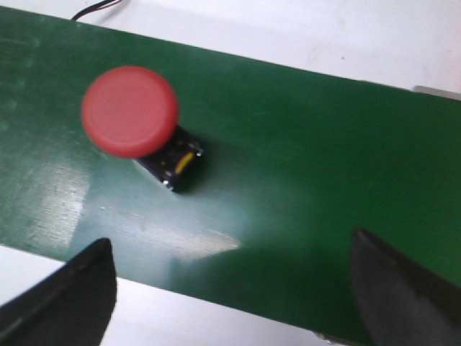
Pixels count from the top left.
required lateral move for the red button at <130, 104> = Left
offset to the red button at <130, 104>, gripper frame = Left by 42 mm, up by 44 mm and forward by 42 mm
